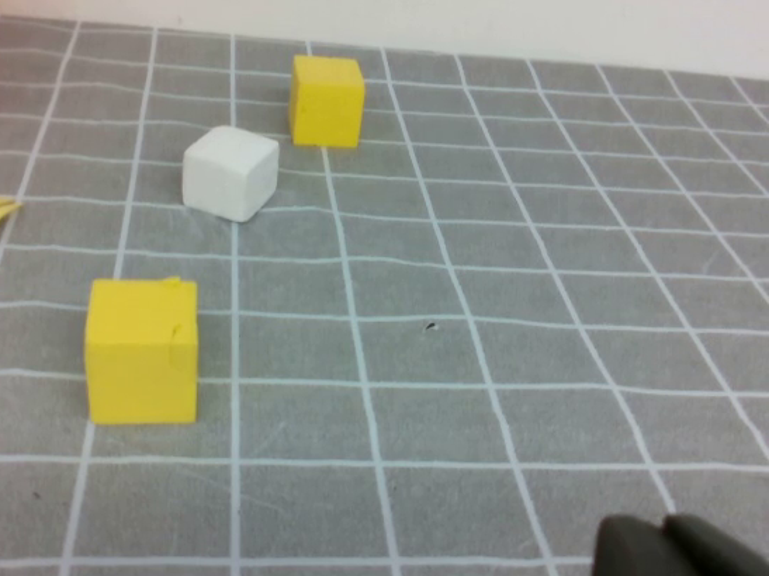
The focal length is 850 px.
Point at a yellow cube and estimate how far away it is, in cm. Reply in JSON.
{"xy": [142, 321], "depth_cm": 26.9}
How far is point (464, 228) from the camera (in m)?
0.399
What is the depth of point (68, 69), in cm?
47.8
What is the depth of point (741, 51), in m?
0.571
